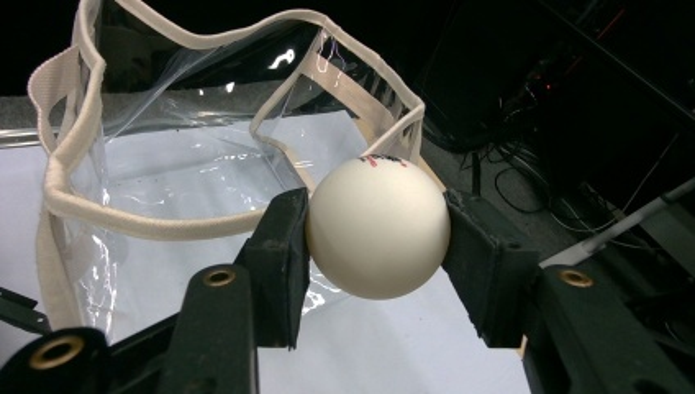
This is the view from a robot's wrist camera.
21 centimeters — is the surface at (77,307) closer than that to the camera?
yep
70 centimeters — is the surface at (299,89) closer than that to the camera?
yep
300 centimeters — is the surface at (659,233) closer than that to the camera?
yep
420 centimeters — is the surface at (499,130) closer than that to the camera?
yep
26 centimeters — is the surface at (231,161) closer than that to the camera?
nope
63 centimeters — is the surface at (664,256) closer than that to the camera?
nope
